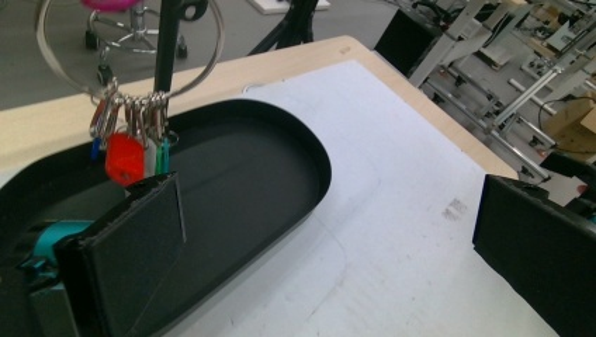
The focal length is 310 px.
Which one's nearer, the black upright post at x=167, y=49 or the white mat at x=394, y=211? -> black upright post
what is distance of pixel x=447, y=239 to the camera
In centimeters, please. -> 36.9
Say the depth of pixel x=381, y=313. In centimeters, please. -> 27.9
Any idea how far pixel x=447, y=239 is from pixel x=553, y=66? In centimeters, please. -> 202.3
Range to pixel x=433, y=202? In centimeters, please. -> 40.0
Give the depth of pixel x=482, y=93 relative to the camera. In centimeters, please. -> 225.0
